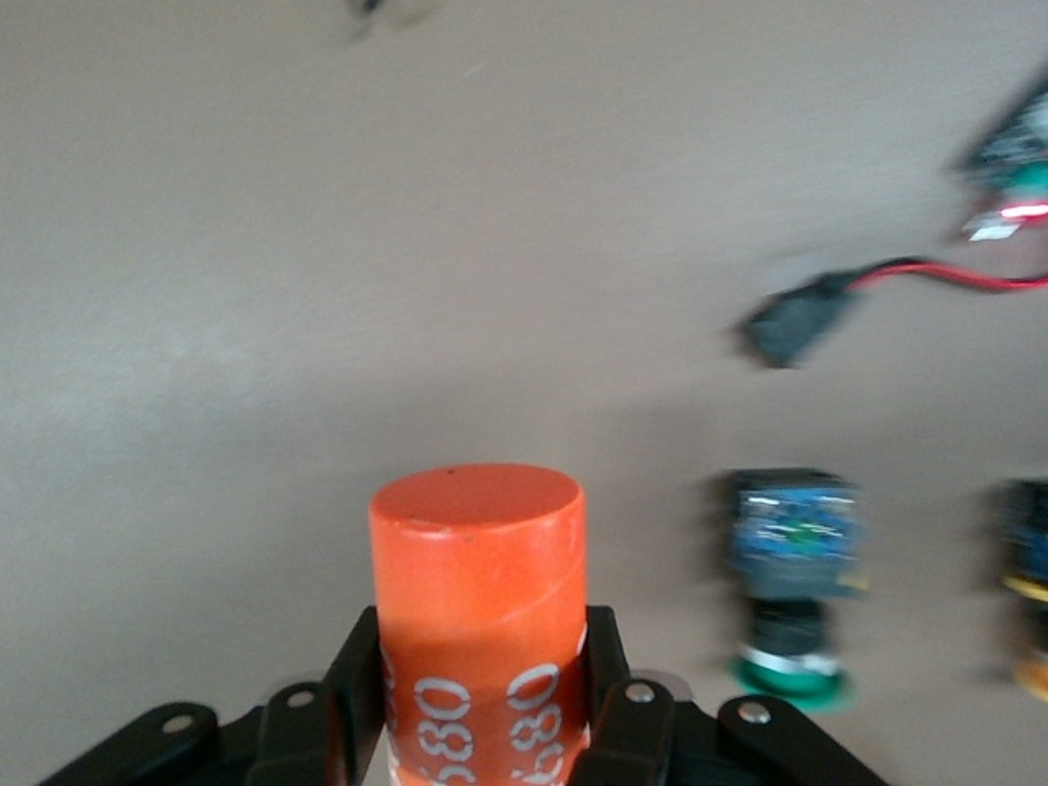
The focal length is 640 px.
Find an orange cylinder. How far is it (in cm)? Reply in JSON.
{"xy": [478, 544], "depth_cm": 12.4}
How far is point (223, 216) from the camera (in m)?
0.227
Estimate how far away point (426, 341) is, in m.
0.231
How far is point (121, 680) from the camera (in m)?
0.255
